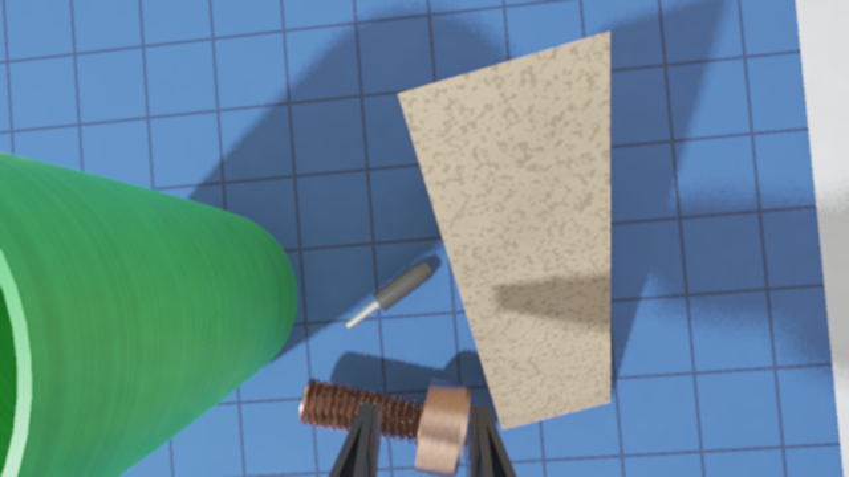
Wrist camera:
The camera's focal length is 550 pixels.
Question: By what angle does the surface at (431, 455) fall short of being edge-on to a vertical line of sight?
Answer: 73 degrees

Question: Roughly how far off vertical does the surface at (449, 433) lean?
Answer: 78 degrees

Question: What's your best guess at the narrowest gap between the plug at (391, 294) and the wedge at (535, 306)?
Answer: 0.4 in

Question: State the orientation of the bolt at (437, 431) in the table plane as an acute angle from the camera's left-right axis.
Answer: 10 degrees

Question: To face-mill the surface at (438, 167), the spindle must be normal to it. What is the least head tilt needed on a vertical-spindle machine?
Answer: 46 degrees

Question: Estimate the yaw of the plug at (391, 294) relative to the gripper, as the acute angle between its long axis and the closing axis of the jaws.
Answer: 37 degrees

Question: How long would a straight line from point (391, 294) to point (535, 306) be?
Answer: 3.0 in

